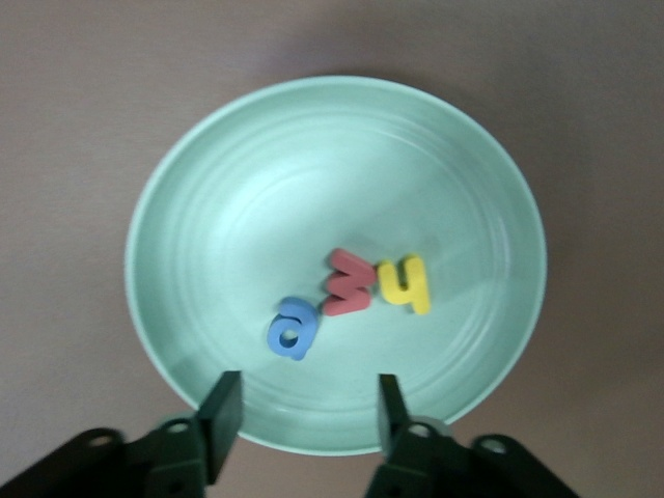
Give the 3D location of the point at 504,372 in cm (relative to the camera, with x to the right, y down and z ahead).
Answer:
(8.8, 6.2, 20.9)

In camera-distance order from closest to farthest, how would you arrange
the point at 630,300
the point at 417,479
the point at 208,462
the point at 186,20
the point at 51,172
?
the point at 417,479
the point at 208,462
the point at 186,20
the point at 51,172
the point at 630,300

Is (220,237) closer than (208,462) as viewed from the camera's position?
No

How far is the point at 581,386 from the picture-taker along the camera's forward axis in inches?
9.88

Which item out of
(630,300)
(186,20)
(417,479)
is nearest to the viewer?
(417,479)

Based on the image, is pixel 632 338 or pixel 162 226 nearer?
pixel 162 226

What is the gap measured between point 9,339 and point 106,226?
0.096 meters

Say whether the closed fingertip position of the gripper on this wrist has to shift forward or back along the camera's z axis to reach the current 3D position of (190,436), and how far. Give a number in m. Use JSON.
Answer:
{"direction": "back", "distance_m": 0.050}

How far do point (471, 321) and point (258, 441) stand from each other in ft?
0.447

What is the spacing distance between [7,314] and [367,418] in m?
0.213

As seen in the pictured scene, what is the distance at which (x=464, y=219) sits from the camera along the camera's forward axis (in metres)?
0.202

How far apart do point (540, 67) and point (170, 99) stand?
17.1 centimetres

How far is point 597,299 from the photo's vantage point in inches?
8.98

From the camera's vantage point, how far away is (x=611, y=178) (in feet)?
0.665

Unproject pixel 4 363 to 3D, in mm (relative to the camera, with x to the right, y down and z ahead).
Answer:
(-194, 65, 235)

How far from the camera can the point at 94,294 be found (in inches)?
8.64

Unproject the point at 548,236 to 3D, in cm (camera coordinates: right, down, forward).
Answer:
(11.4, -0.9, 21.3)

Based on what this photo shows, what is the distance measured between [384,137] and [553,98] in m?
0.082

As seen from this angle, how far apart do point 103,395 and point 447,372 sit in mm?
208

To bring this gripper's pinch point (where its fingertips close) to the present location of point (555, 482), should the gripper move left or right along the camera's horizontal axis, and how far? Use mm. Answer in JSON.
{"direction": "right", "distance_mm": 62}

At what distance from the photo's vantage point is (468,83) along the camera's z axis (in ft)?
0.606

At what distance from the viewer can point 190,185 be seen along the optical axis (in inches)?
7.38

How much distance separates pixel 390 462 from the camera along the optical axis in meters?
0.098

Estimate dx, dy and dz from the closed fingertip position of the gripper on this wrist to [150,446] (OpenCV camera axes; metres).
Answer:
(-0.041, -0.008, -0.053)

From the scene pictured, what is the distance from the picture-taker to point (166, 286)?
20.5 centimetres

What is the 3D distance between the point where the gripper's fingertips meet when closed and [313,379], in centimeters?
7.5

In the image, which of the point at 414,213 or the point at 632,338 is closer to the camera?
the point at 414,213
